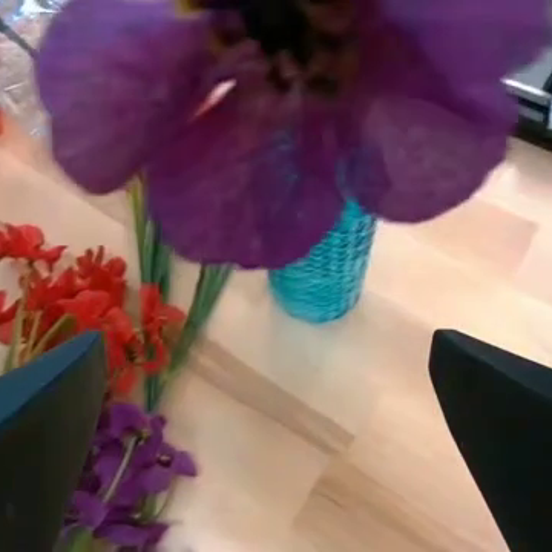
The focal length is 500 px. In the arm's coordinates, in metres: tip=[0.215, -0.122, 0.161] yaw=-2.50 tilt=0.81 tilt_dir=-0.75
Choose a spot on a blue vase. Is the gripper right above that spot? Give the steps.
Blue vase: at (316, 285)
Spot straight below the gripper: (312, 443)
Offset right in the image ≈ 0.007 m
Offset up in the image ≈ 0.067 m
Image right, in the arm's axes = (cos(yaw), sin(yaw)) = (cos(-2.50), sin(-2.50)) = (-0.801, -0.598)
Image up, in the arm's axes = (-sin(yaw), cos(yaw)) = (0.598, -0.801)
Move = offset right × image right + offset up × image up = 0.007 × (-0.801, -0.598) + 0.067 × (0.598, -0.801) = (0.034, -0.058) m
New position = tip + move = (0.215, -0.122) + (0.034, -0.058) = (0.249, -0.180) m
Distance to move = √(0.034² + (-0.058)²) = 0.067 m
Lined up (within 0.02 m)? 0.067 ≥ 0.02, so no
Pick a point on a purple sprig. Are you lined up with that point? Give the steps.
Purple sprig: at (135, 465)
Spot straight below the gripper: (312, 443)
Offset right in the image ≈ -0.088 m
Offset up in the image ≈ -0.012 m
Image right, in the arm's axes = (cos(yaw), sin(yaw)) = (cos(-2.50), sin(-2.50)) = (-0.801, -0.598)
Image up, in the arm's axes = (-sin(yaw), cos(yaw)) = (0.598, -0.801)
Move = offset right × image right + offset up × image up = -0.088 × (-0.801, -0.598) + (-0.012) × (0.598, -0.801) = (0.063, 0.062) m
New position = tip + move = (0.215, -0.122) + (0.063, 0.062) = (0.278, -0.060) m
Distance to move = √(0.063² + 0.062²) = 0.088 m
Lined up (within 0.02 m)? 0.088 ≥ 0.02, so no
